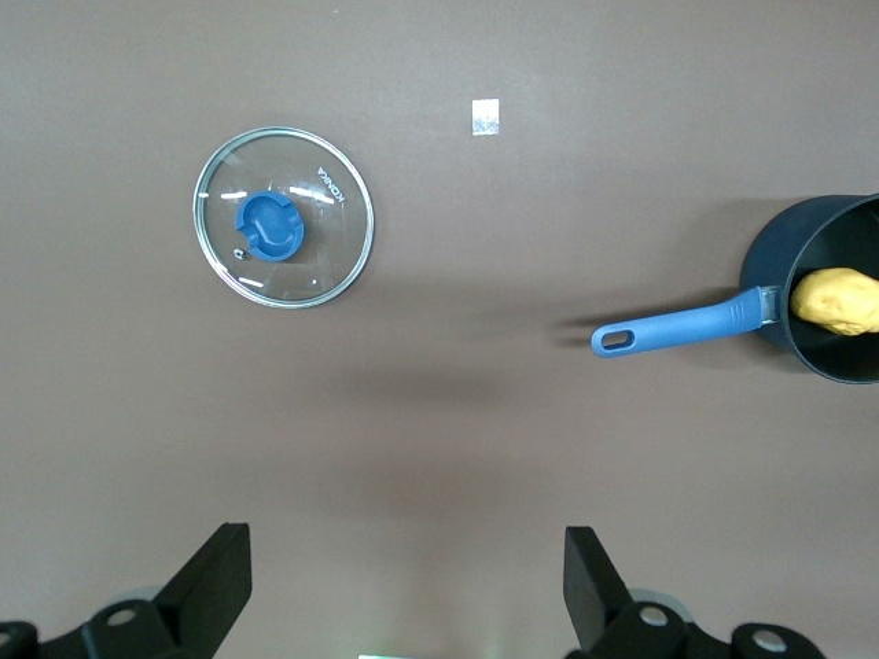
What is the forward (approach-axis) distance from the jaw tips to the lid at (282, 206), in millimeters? 312 mm.
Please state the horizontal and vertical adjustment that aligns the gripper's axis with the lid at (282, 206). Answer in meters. 0.131 m left / 0.148 m up.
